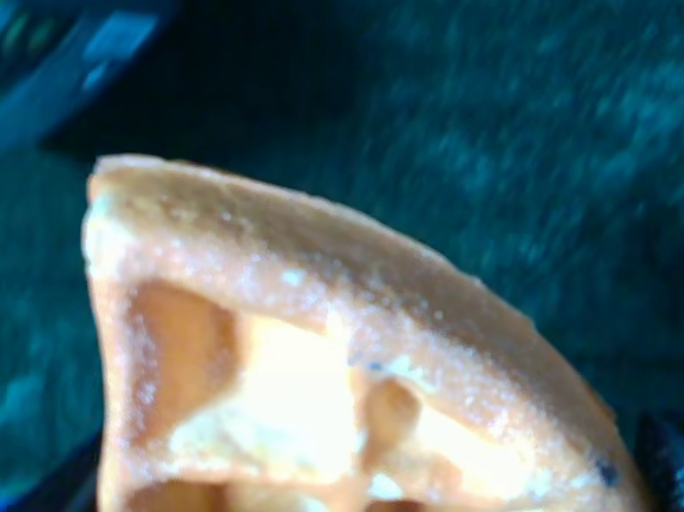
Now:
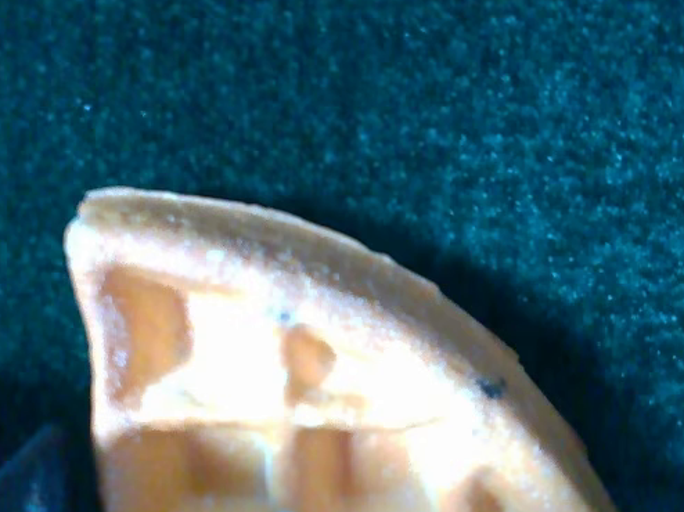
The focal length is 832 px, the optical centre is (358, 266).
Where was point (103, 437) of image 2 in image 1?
moved
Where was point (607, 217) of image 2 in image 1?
out of view
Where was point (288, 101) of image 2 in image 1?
out of view
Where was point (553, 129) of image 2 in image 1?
out of view
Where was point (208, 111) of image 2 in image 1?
out of view
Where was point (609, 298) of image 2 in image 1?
out of view
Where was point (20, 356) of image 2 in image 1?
out of view
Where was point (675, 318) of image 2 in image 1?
out of view
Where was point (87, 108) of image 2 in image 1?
out of view
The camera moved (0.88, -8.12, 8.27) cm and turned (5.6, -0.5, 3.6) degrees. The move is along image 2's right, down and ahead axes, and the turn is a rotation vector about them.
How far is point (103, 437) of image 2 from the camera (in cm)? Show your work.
Same point in image 1: it moved, so can't triangulate
Depth ≈ 11.0 cm
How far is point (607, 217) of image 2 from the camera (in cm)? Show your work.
Same point in image 1: out of view, so can't triangulate
Depth ≈ 13.5 cm
